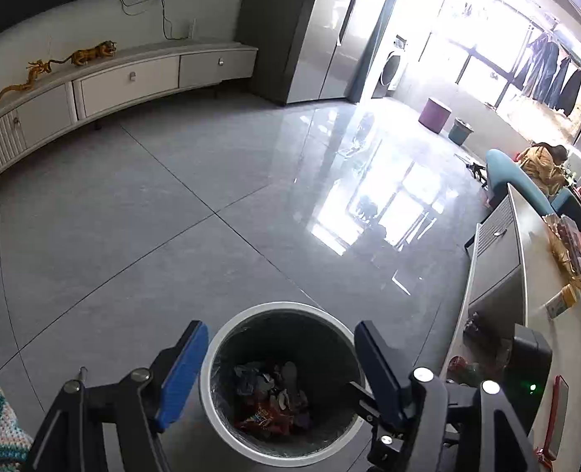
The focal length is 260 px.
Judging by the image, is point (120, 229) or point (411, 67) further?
point (411, 67)

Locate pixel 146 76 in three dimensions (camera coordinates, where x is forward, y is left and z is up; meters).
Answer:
(0.995, 0.738, 0.858)

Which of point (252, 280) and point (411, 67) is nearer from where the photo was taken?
point (252, 280)

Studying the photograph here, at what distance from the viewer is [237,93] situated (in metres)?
1.626

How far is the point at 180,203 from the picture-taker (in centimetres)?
81.8

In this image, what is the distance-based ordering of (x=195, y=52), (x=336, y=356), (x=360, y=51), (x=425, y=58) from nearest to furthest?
(x=336, y=356) < (x=195, y=52) < (x=360, y=51) < (x=425, y=58)

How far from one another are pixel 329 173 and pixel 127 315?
1000 millimetres

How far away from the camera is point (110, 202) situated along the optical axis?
2.434 feet

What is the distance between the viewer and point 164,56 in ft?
3.233

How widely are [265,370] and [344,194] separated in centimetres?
82.7

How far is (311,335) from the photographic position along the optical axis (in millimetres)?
403

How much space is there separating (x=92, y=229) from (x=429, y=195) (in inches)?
64.61

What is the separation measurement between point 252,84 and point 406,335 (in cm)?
179.0

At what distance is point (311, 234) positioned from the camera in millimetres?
873

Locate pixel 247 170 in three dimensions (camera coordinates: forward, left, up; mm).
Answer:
(1023, 173, 271)

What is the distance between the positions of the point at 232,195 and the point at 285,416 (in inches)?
28.79

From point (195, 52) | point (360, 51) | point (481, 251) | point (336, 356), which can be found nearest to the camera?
point (336, 356)

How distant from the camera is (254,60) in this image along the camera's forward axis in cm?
146.2

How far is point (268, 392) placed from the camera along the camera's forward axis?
40.5 centimetres

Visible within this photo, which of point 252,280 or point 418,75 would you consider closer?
point 252,280

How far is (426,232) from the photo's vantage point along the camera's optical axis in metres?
1.094

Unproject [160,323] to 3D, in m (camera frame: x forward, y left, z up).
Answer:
(0.548, 0.320, -0.211)

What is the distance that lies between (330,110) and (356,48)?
0.632 meters
